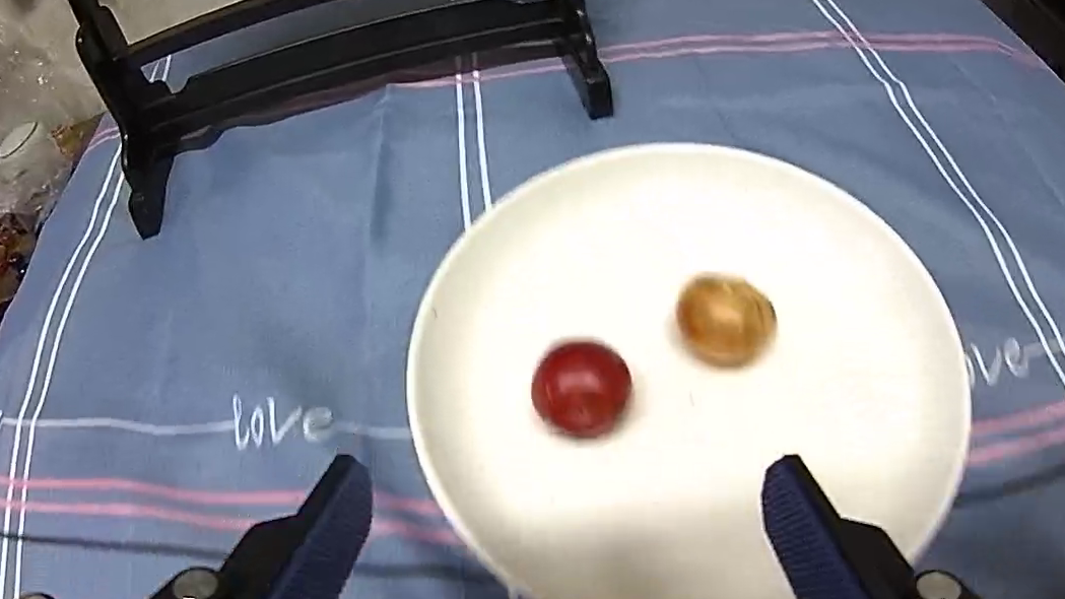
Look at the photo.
Q1. Tell me the width of the dark red fruit at (584, 382) in the real world. Tell me briefly.
A1. Best guess: 3.9 cm.

Q2. Estimate, in the real 3D scene, the distance from the white plate at (635, 533) to the blue cloth at (184, 378). Tell me briefly.
A2. Straight line: 25.3 cm.

Q3. Do you think the white plate or the blue cloth at (184, 378) is closer to the camera? Tell me briefly.
A3. The white plate, by the look of it.

Q4. What depth would a depth sensor at the camera report for the dark red fruit at (584, 382)? Tell me briefly.
A4. 24.8 cm or so.

